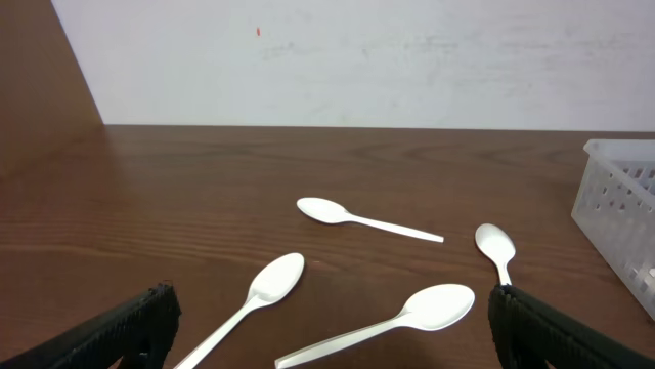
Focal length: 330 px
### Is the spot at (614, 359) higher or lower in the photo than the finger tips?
Lower.

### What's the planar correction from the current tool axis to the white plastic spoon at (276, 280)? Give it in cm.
4.8 cm to the left and 14.0 cm down.

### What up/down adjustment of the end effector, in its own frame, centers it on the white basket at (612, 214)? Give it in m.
0.086 m down.

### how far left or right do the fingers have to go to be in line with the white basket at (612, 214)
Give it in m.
0.261 m to the right.

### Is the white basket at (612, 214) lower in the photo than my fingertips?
No.

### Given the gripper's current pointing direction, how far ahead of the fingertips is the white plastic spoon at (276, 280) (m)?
~0.164 m.

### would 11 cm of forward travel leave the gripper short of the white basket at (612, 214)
Yes.

